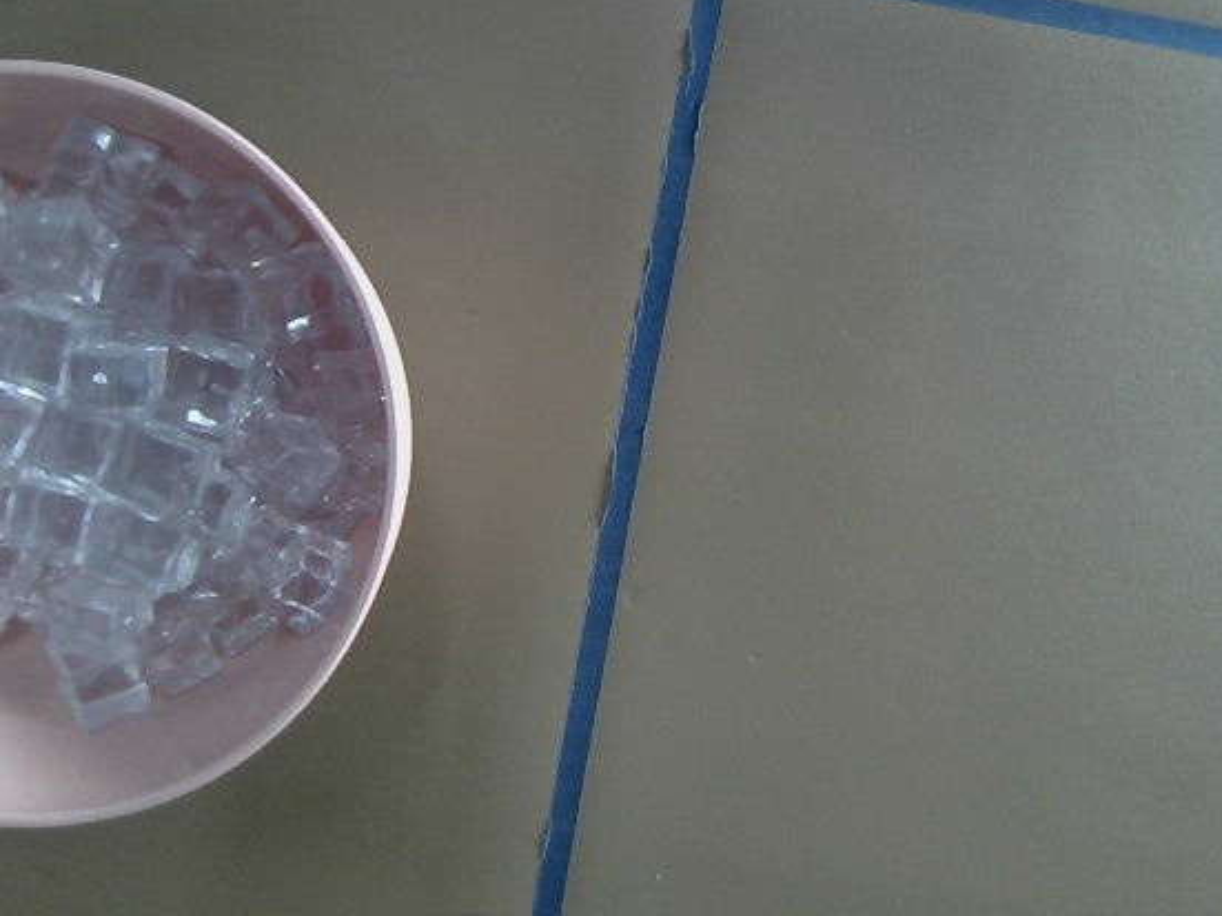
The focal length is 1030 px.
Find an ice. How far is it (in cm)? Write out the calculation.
Position in the image: (289, 460)
Endpoints: (244, 431), (329, 485)
Size in the image = sqrt((329 - 244)^2 + (485 - 431)^2) = 101 px
Real size: about 3.0 cm
Distance = focal length * real size / size in the image = 1030 * 3.0 / 101 = 30.6 cm
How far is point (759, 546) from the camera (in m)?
0.37
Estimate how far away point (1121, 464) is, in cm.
36.9
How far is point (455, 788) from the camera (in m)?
0.37
